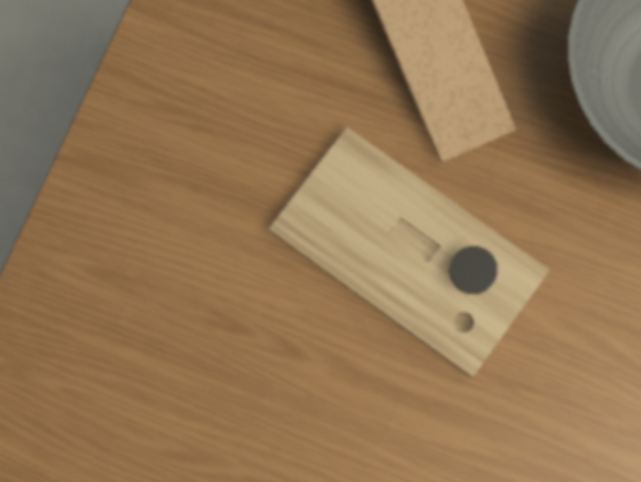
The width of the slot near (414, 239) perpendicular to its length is 0.5 inches.
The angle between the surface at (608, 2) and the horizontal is 57°.
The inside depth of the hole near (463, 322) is 0.3 inches.
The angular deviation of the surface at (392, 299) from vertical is 90°.
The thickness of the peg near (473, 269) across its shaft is 1.0 inches.
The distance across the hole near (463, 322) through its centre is 0.4 inches.
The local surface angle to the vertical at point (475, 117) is 76°.
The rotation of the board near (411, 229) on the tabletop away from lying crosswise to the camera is 37°.
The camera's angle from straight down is 14°.
